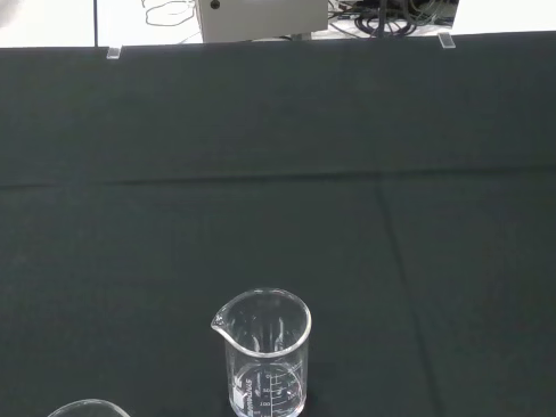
Relative to the camera, point (186,63) sits at a depth of 998 mm.
Of point (112,218) and point (8,378), the one sitting further away is point (112,218).
In the real scene, point (39,297) and point (415,65) are separated by 614 mm, point to point.
Of the two, point (436,22) and point (500,174), the one nearest the camera is point (500,174).
